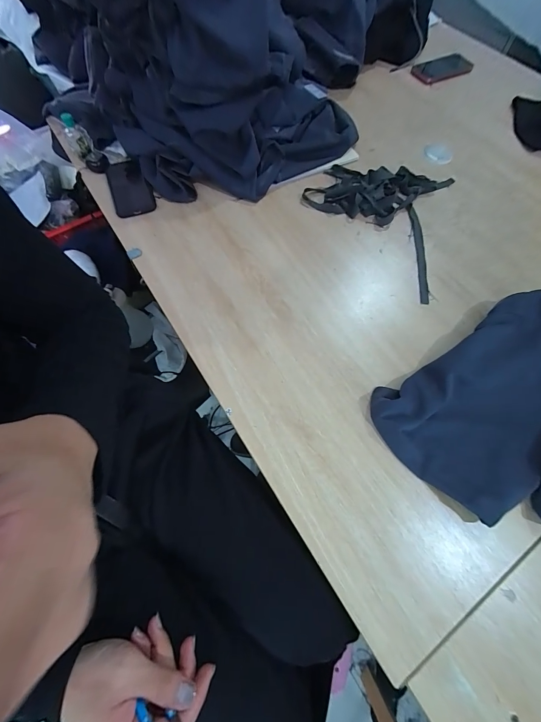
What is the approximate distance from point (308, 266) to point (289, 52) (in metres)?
0.396

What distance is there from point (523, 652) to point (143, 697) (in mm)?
392

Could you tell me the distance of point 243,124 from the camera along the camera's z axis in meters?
0.543

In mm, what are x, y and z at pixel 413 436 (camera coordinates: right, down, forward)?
(189, 99, 386)

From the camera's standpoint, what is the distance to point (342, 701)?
2.940ft

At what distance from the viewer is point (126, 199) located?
59.0 centimetres

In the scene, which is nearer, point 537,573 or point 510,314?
point 537,573

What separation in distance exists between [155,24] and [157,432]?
0.637 metres

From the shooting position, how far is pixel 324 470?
0.386 metres

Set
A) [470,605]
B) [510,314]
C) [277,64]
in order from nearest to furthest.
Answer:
[470,605] → [510,314] → [277,64]

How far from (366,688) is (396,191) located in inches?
52.67

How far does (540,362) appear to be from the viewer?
0.406 m

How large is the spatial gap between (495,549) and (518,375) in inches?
8.87

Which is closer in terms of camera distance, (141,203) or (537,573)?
(537,573)

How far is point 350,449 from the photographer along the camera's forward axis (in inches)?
15.57

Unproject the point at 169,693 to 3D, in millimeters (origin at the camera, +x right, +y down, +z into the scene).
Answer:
(-93, 306, 269)

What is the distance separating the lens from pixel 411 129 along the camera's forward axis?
681 millimetres

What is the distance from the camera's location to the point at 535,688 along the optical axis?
11.93 inches

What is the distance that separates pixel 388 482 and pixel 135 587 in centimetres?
34.0

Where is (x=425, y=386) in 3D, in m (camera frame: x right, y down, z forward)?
(0.214, 0.035, 0.405)

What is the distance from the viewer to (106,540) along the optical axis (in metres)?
0.370

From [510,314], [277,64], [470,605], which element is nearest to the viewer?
[470,605]
